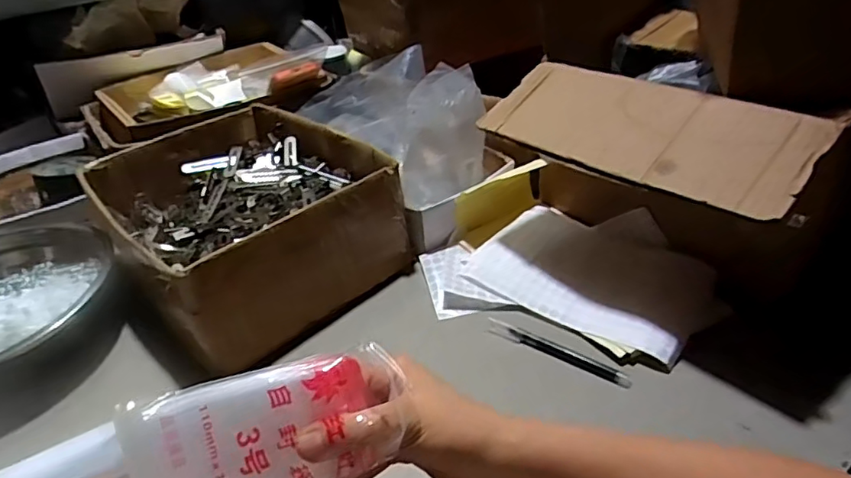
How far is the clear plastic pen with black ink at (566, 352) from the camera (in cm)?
52.4
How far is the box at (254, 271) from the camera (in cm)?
65.7
